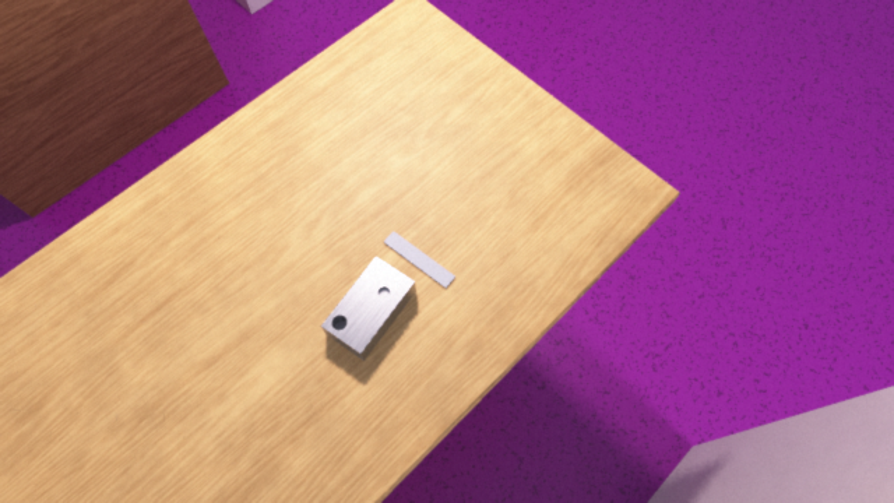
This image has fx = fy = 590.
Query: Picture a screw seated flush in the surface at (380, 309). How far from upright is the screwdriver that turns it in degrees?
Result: Approximately 1 degree.
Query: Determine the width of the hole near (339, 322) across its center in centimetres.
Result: Approximately 1.8cm.
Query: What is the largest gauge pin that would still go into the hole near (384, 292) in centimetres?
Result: Approximately 1.5cm.
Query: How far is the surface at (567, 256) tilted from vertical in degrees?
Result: Approximately 90 degrees.
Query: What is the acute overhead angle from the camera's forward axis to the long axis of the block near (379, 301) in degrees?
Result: Approximately 34 degrees.
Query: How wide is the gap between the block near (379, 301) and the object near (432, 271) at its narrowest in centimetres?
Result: Approximately 2.5cm.
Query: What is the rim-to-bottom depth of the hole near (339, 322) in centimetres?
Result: Approximately 2.1cm.
